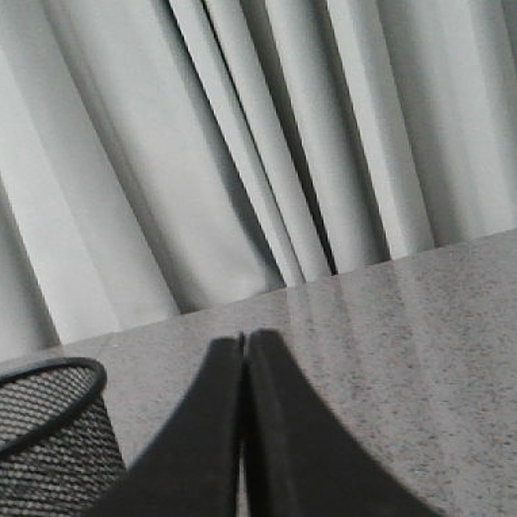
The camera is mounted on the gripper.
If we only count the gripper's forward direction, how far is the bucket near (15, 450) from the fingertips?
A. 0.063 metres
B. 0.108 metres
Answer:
B. 0.108 metres
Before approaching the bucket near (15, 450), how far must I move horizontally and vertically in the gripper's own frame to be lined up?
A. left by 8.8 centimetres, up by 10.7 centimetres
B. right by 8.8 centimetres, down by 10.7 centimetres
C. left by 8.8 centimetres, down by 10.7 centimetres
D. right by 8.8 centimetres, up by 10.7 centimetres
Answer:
C. left by 8.8 centimetres, down by 10.7 centimetres
